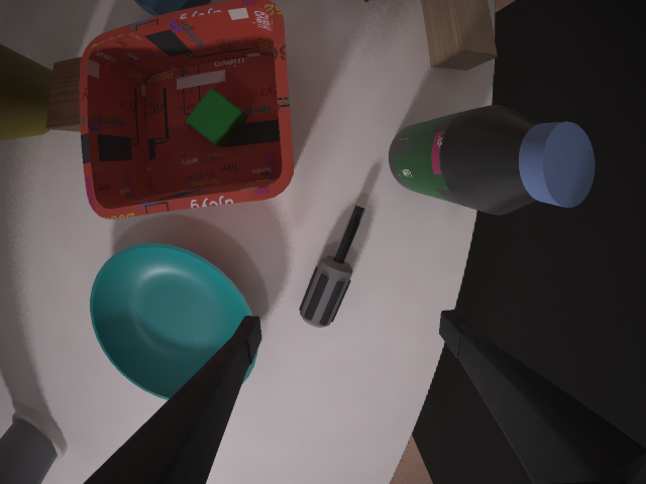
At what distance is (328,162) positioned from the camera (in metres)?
0.216

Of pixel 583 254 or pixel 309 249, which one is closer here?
pixel 309 249

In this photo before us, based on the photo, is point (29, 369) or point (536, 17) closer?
point (29, 369)

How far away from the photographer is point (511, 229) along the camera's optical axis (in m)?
0.580

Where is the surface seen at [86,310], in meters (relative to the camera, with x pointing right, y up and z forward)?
(-0.211, -0.060, 0.225)

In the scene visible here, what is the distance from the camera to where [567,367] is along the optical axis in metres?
0.377

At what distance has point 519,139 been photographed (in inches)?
3.83

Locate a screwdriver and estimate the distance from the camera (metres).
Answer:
(330, 279), 0.211 metres

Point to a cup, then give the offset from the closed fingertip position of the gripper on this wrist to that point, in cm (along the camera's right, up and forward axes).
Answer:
[7, 108], offset (-21.4, 12.6, -3.2)

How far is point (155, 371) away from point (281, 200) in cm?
17.9

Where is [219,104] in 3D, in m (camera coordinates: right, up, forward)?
(-0.062, 0.082, 0.172)

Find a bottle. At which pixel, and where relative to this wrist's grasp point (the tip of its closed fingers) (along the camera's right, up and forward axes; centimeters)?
(494,160), offset (5.1, 7.2, -4.3)

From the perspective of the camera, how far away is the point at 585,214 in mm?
382

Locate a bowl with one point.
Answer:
[164, 315]

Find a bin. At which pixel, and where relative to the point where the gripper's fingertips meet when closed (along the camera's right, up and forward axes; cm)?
(156, 100), offset (-13.2, 14.2, 4.0)

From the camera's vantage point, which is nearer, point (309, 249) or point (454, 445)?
point (309, 249)

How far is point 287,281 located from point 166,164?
12.3cm

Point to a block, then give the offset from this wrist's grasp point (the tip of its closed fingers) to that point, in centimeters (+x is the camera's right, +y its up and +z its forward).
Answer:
(458, 33), offset (7.1, 17.2, 0.8)

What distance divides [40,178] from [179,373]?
20.7 cm

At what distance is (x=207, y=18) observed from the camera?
0.398ft

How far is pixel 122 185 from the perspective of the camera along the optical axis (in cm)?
16.1

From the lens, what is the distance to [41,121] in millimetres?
163

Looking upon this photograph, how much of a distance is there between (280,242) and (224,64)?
13.4cm
